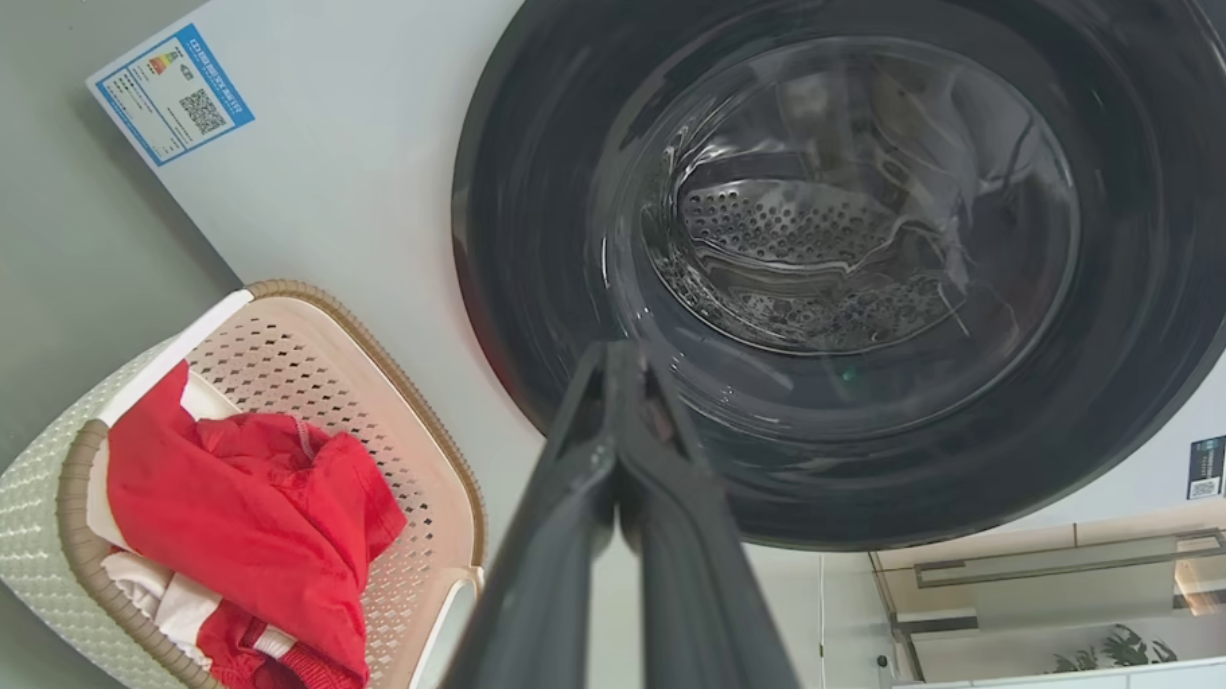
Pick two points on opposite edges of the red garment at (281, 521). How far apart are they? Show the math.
Physical size ≈ 15.6 cm
Edges: (194, 579), (374, 461)
Size in pixels = √((374 - 194)² + (579 - 461)²) = 215 px
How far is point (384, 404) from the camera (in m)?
0.512
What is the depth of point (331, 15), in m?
0.410
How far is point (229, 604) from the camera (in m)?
0.416
